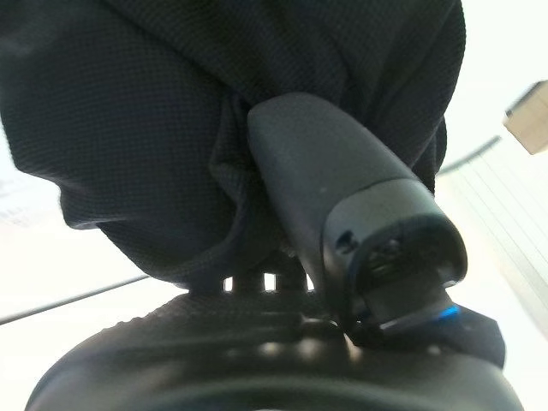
Operator: i need the depth for pixel (479, 26)
Robot: I'd estimate 53.4 cm.
Operator: i need the depth for pixel (117, 102)
Robot: I'd estimate 7.3 cm.
